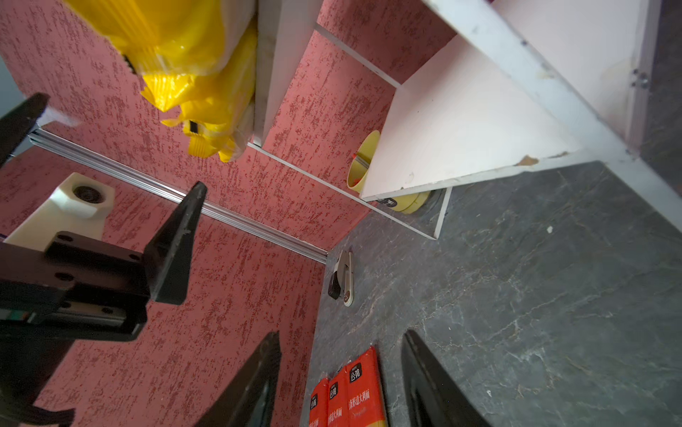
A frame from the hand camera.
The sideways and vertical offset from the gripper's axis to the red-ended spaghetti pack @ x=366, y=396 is 0.050 m right and 0.348 m down.
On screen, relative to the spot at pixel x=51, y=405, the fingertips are higher.
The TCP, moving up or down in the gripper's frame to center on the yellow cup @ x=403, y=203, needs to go 0.111 m down.
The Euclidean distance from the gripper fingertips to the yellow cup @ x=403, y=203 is 0.385 m.
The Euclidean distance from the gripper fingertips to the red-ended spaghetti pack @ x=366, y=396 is 0.385 m.
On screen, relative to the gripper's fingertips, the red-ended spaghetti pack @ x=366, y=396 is lower.
